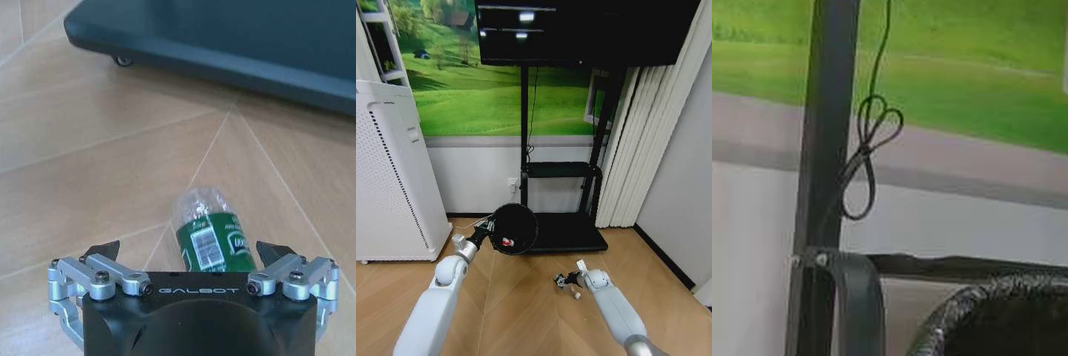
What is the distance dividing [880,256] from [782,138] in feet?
0.95

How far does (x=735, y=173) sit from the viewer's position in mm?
828

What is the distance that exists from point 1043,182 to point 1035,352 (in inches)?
30.69

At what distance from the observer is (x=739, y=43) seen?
84.9 centimetres

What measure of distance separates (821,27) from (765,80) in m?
0.14

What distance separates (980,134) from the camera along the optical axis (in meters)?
0.99

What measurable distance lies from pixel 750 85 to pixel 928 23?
0.28 metres

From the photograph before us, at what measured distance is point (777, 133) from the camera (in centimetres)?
85.8

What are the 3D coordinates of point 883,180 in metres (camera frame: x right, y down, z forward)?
(-0.009, 0.005, 0.918)

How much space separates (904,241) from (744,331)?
0.25 meters

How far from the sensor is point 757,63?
2.810 feet

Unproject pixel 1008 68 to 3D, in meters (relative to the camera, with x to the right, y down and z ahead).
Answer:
(0.173, -0.159, 1.025)

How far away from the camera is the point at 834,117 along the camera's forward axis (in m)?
0.74

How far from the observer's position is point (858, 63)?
91.7 cm

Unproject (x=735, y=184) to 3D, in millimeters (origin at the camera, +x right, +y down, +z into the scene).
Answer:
(-192, 8, 826)

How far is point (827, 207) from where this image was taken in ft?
2.36

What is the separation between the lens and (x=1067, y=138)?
1063mm

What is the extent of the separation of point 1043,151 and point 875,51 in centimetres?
30.5
